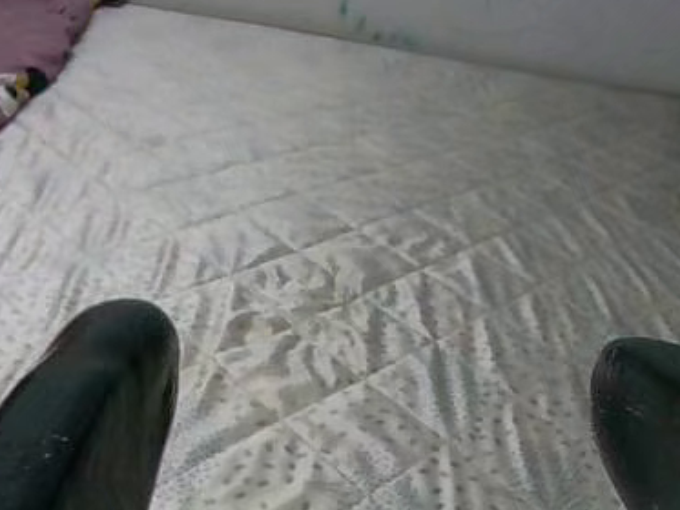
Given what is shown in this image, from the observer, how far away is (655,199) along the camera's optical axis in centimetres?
110.3

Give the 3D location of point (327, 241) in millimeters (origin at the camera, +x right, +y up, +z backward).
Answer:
(-16, 14, -839)

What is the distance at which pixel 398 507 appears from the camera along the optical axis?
542 mm

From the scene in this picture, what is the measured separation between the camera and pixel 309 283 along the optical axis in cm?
76.8

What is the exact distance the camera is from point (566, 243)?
0.94 metres

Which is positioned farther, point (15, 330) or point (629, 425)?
point (15, 330)

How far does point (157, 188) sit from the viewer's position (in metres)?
0.88

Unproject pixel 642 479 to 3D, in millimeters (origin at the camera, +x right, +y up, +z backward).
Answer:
(37, -28, -89)

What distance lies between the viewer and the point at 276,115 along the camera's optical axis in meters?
1.11

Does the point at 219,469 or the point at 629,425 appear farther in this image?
the point at 219,469

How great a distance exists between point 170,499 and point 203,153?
1.799 ft

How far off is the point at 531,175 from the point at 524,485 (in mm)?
606

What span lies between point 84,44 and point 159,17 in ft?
0.70

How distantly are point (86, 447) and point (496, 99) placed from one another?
1.34 m

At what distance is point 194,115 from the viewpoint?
1.06 m

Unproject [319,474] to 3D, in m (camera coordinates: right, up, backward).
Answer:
(-0.016, -0.168, -0.556)

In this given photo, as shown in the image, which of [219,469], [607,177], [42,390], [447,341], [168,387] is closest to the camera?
[42,390]

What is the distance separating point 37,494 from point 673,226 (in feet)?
3.58

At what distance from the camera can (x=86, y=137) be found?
0.95 metres

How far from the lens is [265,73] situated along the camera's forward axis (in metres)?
1.24

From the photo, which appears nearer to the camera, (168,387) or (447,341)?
(168,387)

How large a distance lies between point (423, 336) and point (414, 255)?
14.6 cm

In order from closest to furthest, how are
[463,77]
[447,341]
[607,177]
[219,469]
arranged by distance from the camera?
[219,469] → [447,341] → [607,177] → [463,77]
